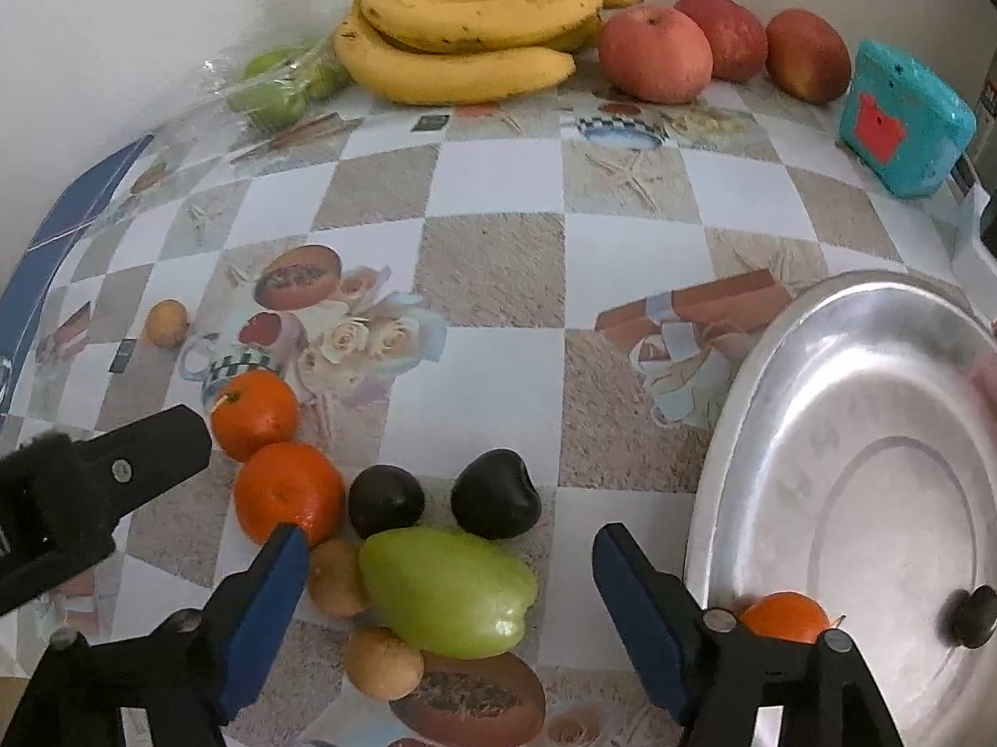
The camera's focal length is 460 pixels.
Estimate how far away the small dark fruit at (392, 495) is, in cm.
15.3
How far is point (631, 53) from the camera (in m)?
0.19
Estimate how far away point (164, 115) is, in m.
0.39
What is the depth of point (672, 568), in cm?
13.2
